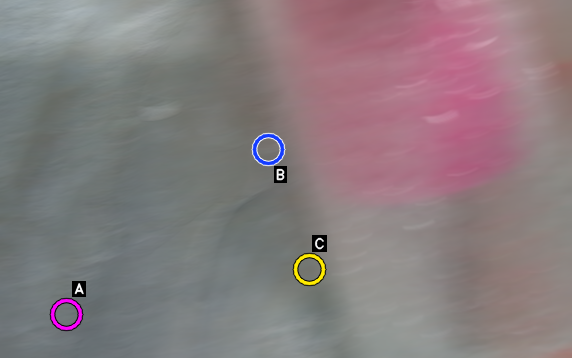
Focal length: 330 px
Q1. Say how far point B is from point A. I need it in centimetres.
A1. Straight line: 12.5 cm.

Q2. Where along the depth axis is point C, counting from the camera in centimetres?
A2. 19.4 cm.

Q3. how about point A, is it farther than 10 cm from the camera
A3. Yes

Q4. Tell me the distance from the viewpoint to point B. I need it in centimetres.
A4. 17.6 cm.

